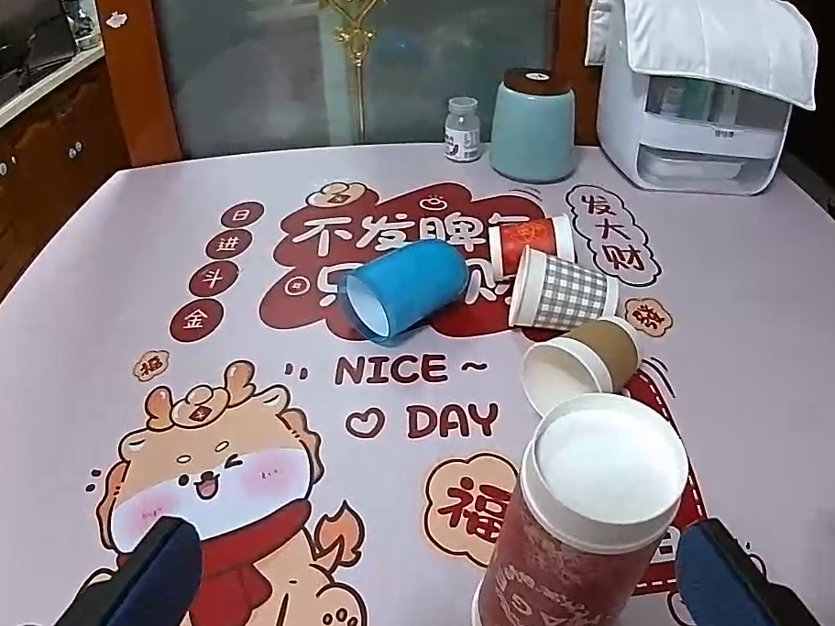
(1) After turning this image 90 degrees to the left, is the small red cup at <550, 236> in the top or bottom half?
Solution: top
(2) If the photo were rotated 90 degrees clockwise, which would be further left: the small red cup at <550, 236> or the tall red patterned cup at <600, 485>?
Solution: the tall red patterned cup
(3) To set a block down between the blue cup at <401, 286> and the tall red patterned cup at <600, 485> in the image, which side of the blue cup at <401, 286> should it go on, right or left?
Solution: right
(4) If the blue cup at <401, 286> were moved to the other side of the tall red patterned cup at <600, 485>, which way would it travel in the picture, left or right?
Solution: right
